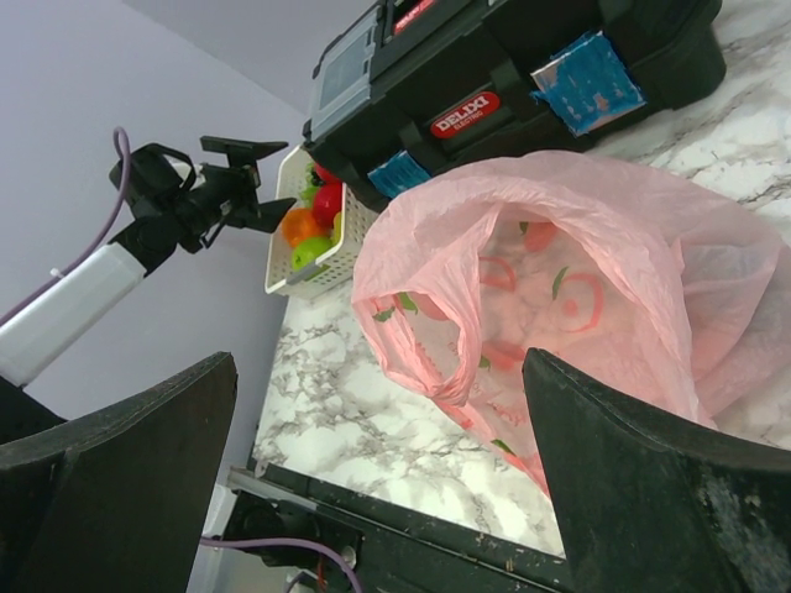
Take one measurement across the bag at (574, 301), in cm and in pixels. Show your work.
Actual span ≈ 30.6 cm
Edge pixels: (390, 378), (764, 222)
Apparent span = sqrt((764 - 390)^2 + (378 - 222)^2) = 405 px
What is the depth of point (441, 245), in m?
0.380
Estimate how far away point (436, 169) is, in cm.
53.4
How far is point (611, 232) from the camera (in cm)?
30.3
